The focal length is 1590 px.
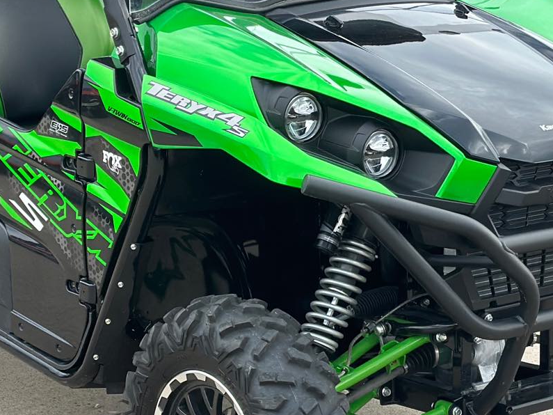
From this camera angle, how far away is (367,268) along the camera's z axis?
3.66m

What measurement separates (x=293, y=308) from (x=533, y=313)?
95cm

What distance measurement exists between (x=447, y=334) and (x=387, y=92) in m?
0.60

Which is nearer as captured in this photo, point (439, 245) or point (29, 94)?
point (439, 245)

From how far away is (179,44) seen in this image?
368 centimetres

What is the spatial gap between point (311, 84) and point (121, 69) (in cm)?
53

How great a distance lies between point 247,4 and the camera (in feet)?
12.6

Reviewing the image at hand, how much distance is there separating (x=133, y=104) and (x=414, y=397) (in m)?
0.98

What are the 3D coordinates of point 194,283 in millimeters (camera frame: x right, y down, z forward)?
(-215, 199, 4159)

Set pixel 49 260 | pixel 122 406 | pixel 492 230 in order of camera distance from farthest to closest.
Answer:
pixel 122 406 > pixel 49 260 > pixel 492 230

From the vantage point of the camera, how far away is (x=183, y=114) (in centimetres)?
353

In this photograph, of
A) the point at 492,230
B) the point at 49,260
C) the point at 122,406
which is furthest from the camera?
the point at 122,406

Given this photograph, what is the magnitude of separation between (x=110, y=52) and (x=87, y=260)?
61cm

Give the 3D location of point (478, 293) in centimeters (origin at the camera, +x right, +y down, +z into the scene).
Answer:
(45, 19, 357)

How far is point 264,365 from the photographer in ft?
11.5

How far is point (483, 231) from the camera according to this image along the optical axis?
10.9 ft

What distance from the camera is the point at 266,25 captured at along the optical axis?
3769mm

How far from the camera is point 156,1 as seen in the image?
151 inches

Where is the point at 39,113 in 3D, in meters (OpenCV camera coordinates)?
(-0.66, -0.26, 4.37)

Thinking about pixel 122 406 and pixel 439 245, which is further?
pixel 122 406

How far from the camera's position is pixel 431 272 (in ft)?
11.1

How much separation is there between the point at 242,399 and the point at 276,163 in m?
0.53

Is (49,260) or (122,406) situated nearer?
(49,260)
